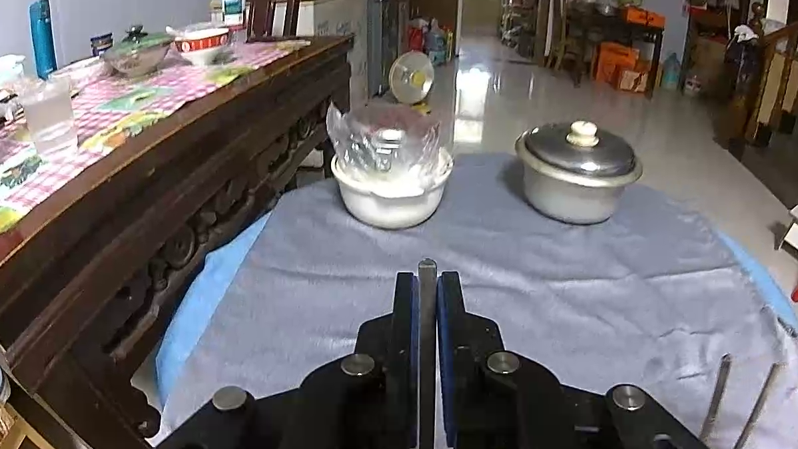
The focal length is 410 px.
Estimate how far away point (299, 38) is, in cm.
96.8
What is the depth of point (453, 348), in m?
0.086
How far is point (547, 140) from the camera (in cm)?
64.5
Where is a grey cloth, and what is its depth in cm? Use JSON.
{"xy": [555, 288], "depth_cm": 49.8}
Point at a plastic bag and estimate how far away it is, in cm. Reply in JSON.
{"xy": [388, 148], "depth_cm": 54.6}
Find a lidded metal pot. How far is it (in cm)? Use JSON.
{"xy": [578, 175], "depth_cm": 58.0}
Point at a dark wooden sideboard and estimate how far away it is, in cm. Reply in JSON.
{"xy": [122, 175], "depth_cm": 32.9}
